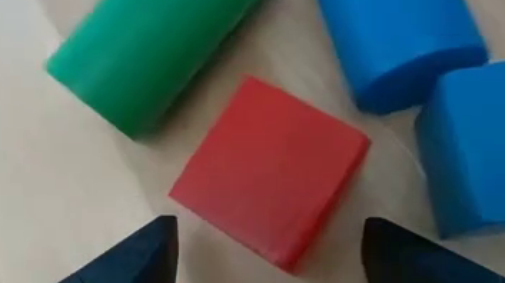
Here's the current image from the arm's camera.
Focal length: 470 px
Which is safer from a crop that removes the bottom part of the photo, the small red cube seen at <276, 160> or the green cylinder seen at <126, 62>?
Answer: the green cylinder
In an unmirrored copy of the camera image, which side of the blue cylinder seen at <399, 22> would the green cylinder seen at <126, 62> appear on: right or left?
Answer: left
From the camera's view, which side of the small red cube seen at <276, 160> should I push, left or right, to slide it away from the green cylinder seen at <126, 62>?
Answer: left
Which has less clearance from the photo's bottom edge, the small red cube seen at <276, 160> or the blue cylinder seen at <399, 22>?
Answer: the small red cube
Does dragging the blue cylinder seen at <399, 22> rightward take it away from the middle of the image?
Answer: yes
